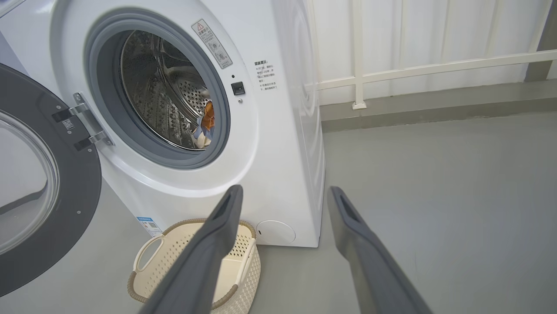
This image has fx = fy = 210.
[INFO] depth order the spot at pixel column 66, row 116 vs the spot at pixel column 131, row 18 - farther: the spot at pixel column 66, row 116
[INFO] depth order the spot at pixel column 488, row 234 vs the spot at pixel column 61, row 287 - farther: the spot at pixel column 61, row 287
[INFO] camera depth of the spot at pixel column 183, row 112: 0.677 meters
